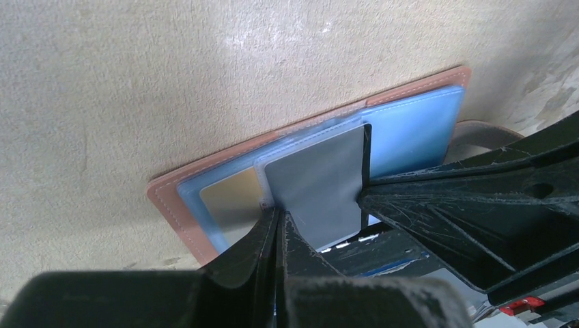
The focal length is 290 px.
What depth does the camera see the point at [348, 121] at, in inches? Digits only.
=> 5.2
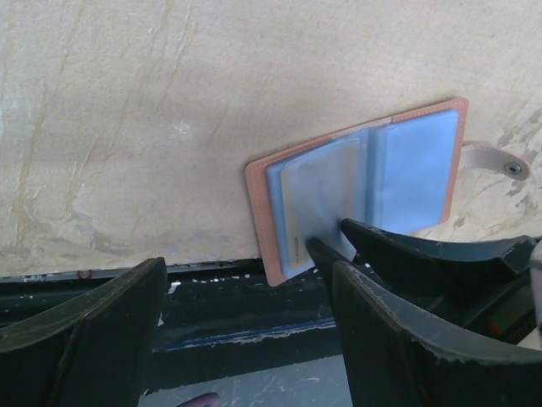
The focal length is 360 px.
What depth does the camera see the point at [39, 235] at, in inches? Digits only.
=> 7.5
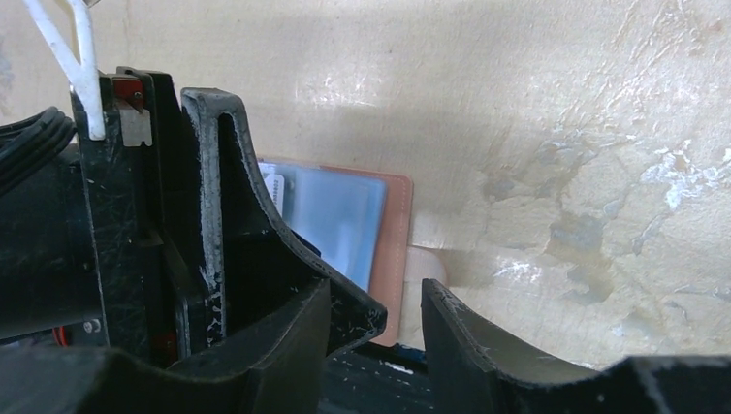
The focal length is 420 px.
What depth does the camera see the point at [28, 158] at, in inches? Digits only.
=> 4.1
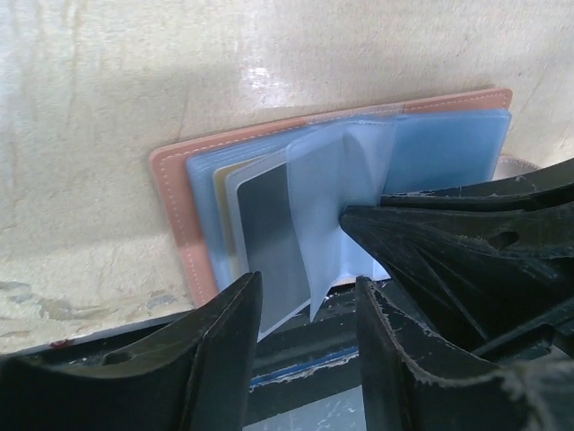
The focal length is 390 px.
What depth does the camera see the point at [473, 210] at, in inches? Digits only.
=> 5.4
